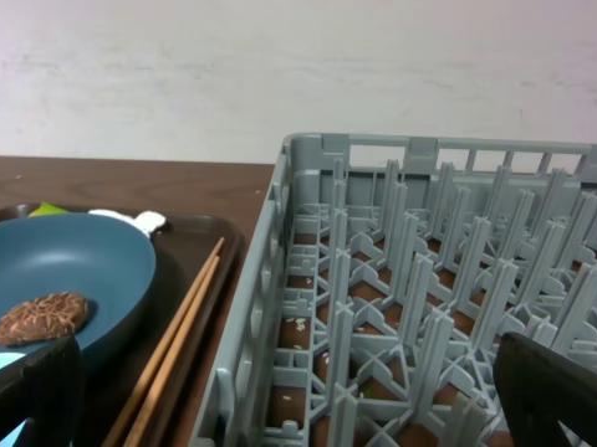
Q1. camera-to-spot at x=103, y=186 minus camera-to-spot at x=516, y=225, in centimetres? Leave out the unit.
A1. 16.3

Q2. the spot at x=13, y=90 further than 93 centimeters from cam
Return a boolean.
A2. false

Q3. camera to the spot at x=450, y=339 distance pls
Give it in centimetres. Leave out the unit.
A3. 31.2

